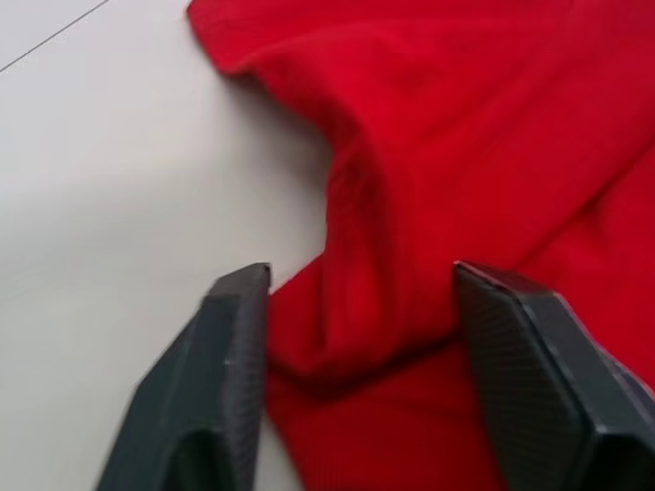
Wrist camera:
From where the picture was taken, the point at (528, 261) is about 10.5 centimeters away.
The z-distance from the camera to the point at (627, 282) is 10.2 centimeters.
The 3D distance between the point at (612, 196) and the point at (500, 17) comes to 6.2 centimeters.
The point at (424, 17) lies at a distance from the point at (308, 403) of about 11.2 centimeters.
From the lens, the point at (380, 425) is about 8.5 centimeters away.
The point at (308, 403) appears at a camera distance of 8.7 centimeters.
Relative to the camera, the point at (424, 17) sits at a depth of 14.2 centimeters.
The camera is separated from the point at (612, 196) by 11.5 centimeters.
